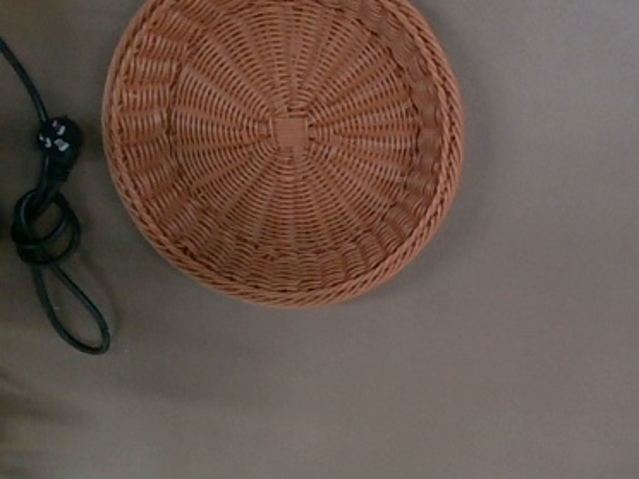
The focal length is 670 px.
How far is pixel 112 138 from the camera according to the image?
56.9cm

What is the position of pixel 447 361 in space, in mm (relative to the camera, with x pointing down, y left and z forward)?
(118, -125, 638)

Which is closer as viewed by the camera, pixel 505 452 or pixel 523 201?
pixel 523 201

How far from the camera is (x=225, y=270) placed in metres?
0.60

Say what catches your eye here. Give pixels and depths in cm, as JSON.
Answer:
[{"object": "brown table", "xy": [581, 66], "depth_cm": 54.3}, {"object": "basket", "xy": [284, 126], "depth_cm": 58.6}]

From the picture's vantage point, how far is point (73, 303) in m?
0.68

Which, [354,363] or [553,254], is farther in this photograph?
[354,363]

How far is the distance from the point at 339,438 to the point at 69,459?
282 millimetres

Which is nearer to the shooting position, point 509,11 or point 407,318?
point 509,11

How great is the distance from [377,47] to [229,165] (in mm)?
165

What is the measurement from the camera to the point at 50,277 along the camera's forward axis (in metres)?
0.67

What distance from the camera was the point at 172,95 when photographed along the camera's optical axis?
589mm

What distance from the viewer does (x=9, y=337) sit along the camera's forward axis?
70.1cm

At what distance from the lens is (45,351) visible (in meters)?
0.70

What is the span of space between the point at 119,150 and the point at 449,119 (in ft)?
0.89

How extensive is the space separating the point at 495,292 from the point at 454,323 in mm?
50

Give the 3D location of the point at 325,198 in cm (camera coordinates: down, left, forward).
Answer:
(-3.7, -0.7, 59.8)

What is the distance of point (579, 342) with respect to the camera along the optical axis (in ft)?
2.01
